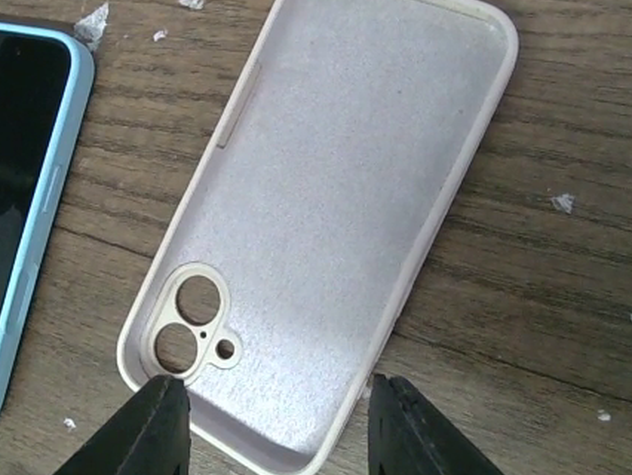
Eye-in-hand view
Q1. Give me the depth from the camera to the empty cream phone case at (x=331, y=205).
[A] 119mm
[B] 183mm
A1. B

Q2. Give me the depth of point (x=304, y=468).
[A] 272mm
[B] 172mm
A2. B

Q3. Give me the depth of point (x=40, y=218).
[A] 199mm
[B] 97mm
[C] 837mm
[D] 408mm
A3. A

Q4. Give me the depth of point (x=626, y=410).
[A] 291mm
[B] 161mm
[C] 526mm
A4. B

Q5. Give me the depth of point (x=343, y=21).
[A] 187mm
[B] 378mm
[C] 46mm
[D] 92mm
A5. A

